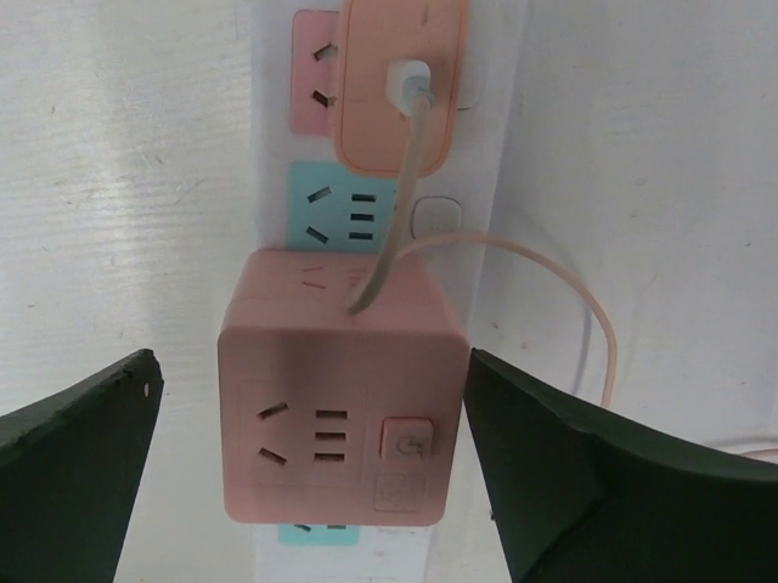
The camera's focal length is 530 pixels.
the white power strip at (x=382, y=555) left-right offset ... right 30 mm
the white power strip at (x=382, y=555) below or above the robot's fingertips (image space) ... below
